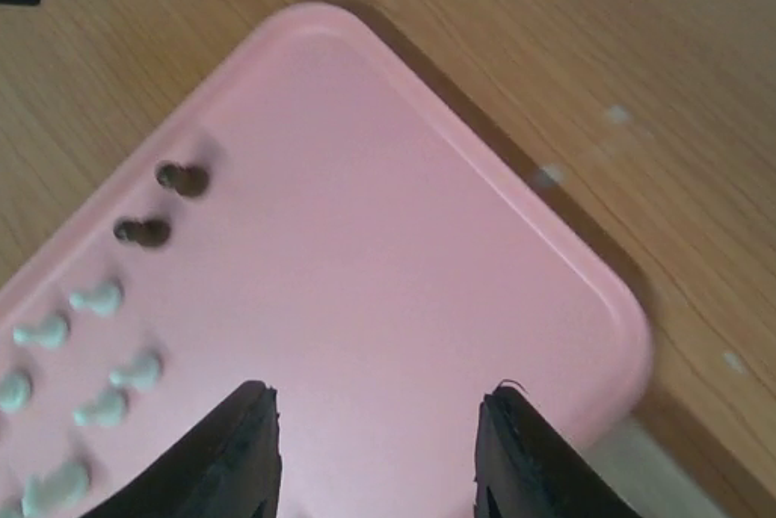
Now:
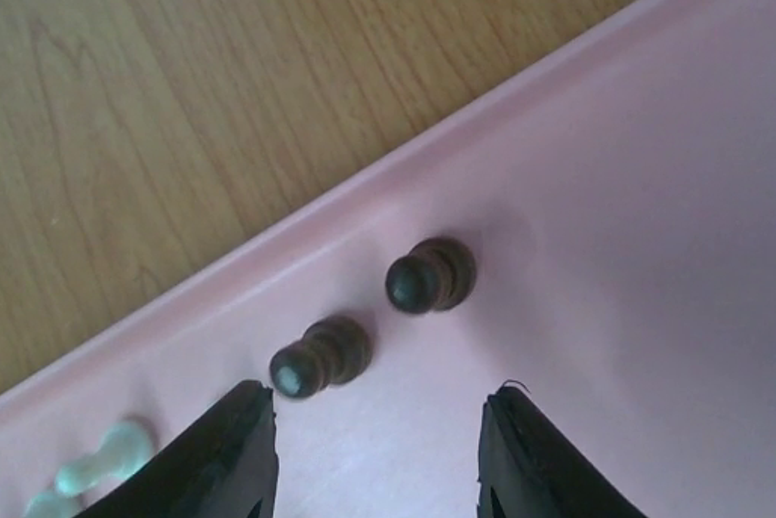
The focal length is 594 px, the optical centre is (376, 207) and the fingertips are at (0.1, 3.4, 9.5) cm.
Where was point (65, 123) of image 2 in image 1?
out of view
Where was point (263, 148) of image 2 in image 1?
[103, 152]
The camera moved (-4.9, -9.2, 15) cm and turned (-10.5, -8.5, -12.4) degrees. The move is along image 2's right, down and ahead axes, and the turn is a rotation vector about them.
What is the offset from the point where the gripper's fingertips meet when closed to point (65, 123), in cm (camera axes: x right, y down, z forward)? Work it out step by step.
Match in image 1: out of view, so can't triangulate
Depth ≈ 17.7 cm
Right of the camera = (x - centre x) * depth / focal length = (65 - 376) * 17.7 / 594 = -9.3 cm
Down from the camera = (y - centre y) * depth / focal length = (123 - 207) * 17.7 / 594 = -2.5 cm
Offset = (right, down, depth) - fingertips = (-9.3, -2.5, 17.7) - (0.1, 3.4, 9.5) = (-9.4, -5.9, 8.2) cm
Would the fingertips close on that exact spot? no
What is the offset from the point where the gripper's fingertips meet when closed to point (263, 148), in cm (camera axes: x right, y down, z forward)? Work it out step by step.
Match in image 1: (103, 152)
Lens distortion: small
With the camera's turn undone = (103, 152) rotated by (10.5, 8.5, 12.4) degrees = (223, -3)
Disparity in y = -3 - 148 = -151 px
Pixels from centre = -3 - 207 = -210 px
Depth = (focal length * move down - pixels from centre * move ahead) / disparity = (594 * (-9.2) - (-210) * 15) / (-151) = (-5464.8 - (-3150)) / (-151) = -2314.8 / (-151) = 15.3 cm
Right of the camera = (x - centre x) * depth / focal length = (263 - 376) * 15.3 / 594 = -2.9 cm
Down from the camera = (y - centre y) * depth / focal length = (148 - 207) * 15.3 / 594 = -1.5 cm
Offset = (right, down, depth) - fingertips = (-2.9, -1.5, 15.3) - (0.1, 3.4, 9.5) = (-3.0, -4.9, 5.8) cm
Would the fingertips close on that exact spot? no
